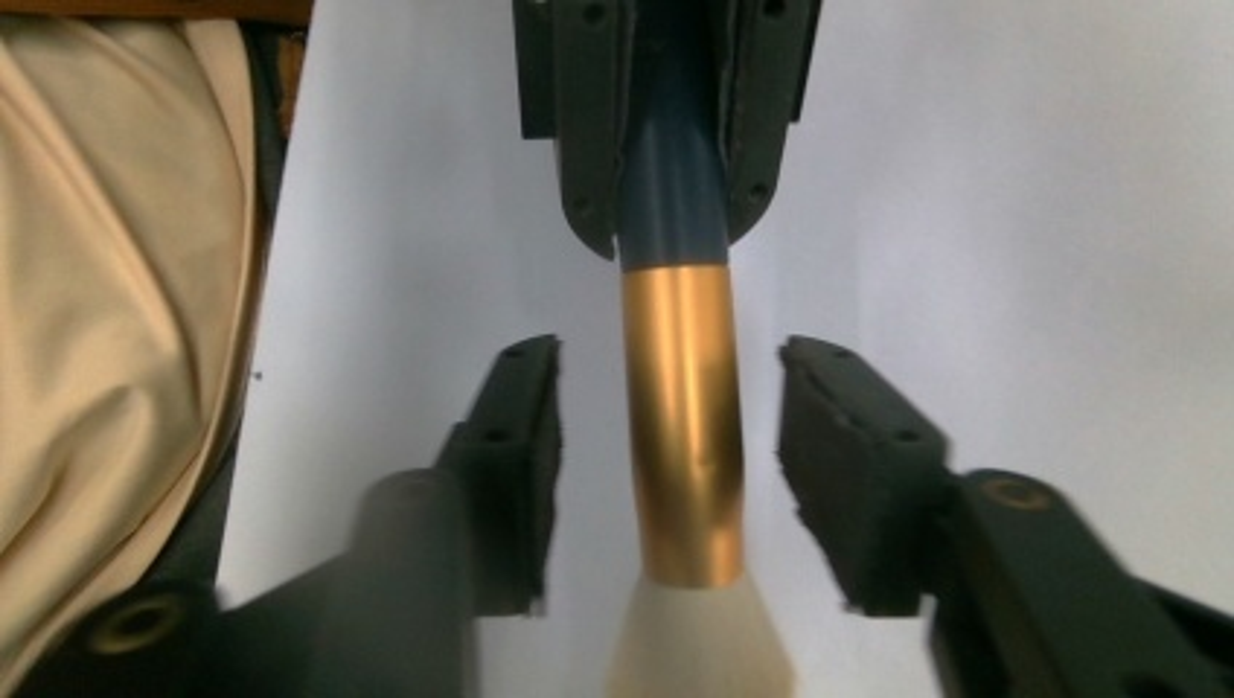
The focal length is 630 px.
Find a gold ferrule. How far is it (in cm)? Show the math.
Pixel: (679, 298)
Endpoints: (675, 270), (695, 586)
Apparent size = sqrt((695 - 675)^2 + (586 - 270)^2) = 317 px
Actual size ≈ 4.4 cm
Distance from the camera = focal length * actual size / apparent size = 630 * 4.4 / 317 = 8.7 cm
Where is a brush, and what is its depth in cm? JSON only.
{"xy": [691, 542], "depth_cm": 8.7}
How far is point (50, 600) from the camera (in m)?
0.22
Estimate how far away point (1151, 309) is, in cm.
15.4
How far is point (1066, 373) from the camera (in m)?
0.15
